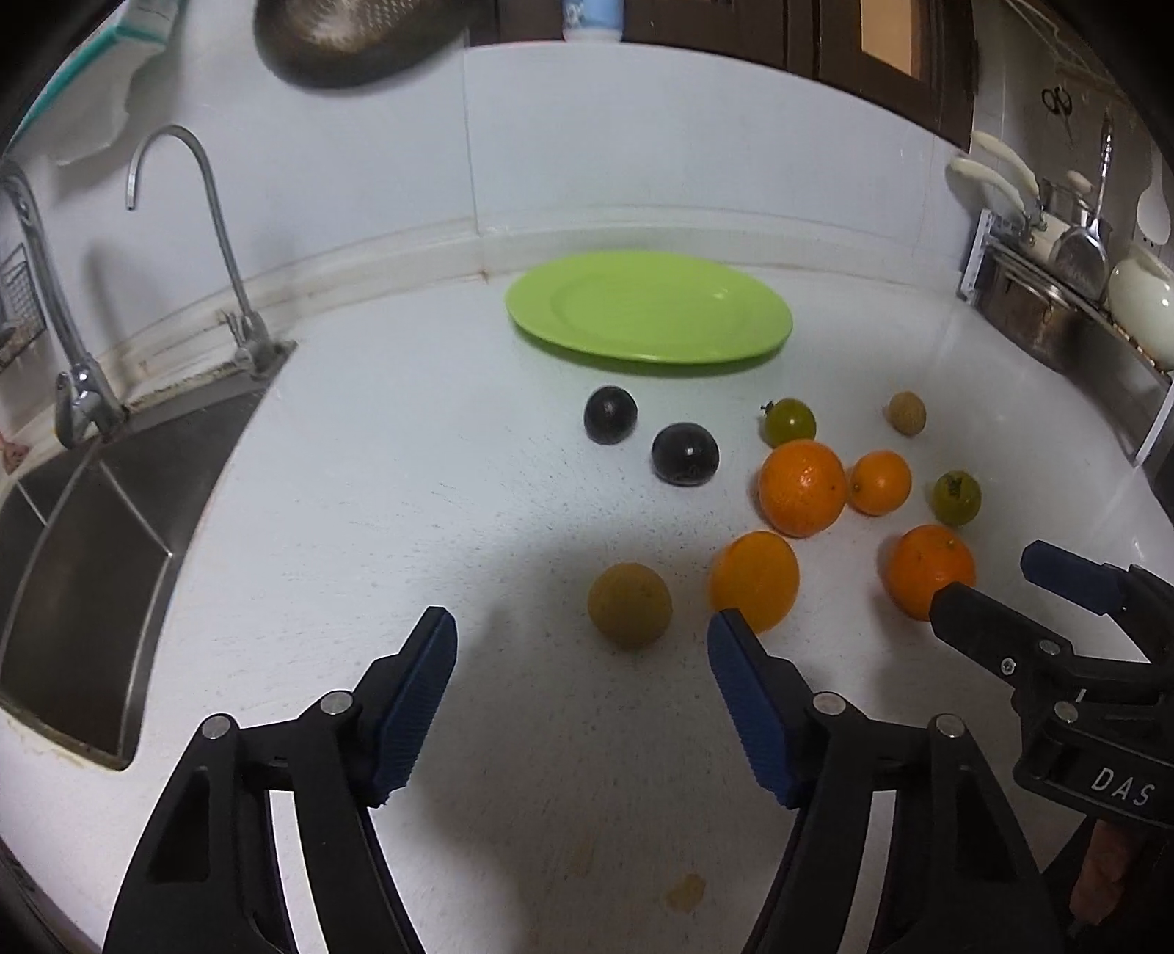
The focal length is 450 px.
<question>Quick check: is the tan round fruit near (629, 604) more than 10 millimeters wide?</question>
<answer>yes</answer>
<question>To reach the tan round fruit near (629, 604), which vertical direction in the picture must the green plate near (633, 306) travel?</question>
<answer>down</answer>
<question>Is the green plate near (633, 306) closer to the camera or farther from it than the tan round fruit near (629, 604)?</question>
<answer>farther</answer>
